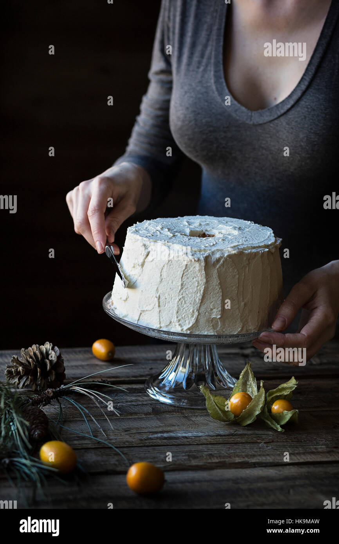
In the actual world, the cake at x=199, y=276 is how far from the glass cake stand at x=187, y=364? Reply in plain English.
~5.7 in
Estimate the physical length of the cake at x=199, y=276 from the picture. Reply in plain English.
About 7.4 in, I think.
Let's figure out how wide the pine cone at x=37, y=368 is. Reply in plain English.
About 2.8 in.
